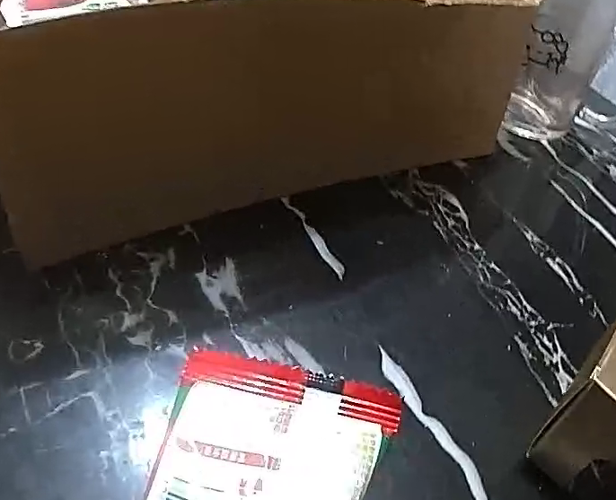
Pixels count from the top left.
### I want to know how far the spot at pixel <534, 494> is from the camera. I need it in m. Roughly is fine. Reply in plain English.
The camera is separated from the spot at pixel <534, 494> by 0.14 m.

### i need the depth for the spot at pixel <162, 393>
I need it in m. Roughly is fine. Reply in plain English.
The distance from the camera to the spot at pixel <162, 393> is 0.14 m.

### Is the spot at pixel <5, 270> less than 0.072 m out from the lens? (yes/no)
No

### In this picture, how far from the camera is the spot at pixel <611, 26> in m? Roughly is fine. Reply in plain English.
Relative to the camera, the spot at pixel <611, 26> sits at a depth of 0.25 m.

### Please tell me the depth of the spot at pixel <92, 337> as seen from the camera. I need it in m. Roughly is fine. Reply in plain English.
The depth of the spot at pixel <92, 337> is 0.16 m.

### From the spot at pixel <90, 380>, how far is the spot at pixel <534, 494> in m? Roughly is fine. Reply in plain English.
The distance from the spot at pixel <90, 380> to the spot at pixel <534, 494> is 0.13 m.

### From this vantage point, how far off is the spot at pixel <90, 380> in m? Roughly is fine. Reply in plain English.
In this image, the depth of the spot at pixel <90, 380> is roughly 0.14 m.

